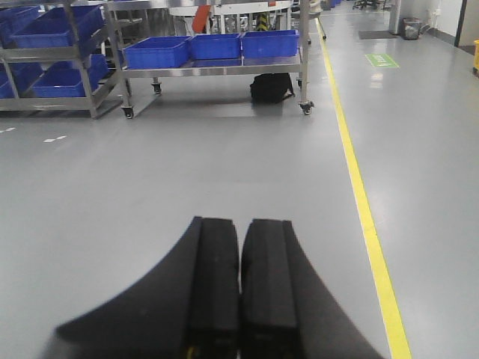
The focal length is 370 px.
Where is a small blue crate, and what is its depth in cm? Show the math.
Location: (155, 52)
Opposite edges: (125, 54), (188, 51)
Apparent span = √((188 - 125)² + (54 - 51)²) = 63 px
Real span ≈ 48.7 cm
Distance = focal length · real span / apparent span = 370 · 48.7 / 63 = 286.0 cm
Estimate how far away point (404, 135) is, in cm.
236.5
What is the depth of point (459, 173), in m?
1.903
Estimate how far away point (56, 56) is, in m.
2.780
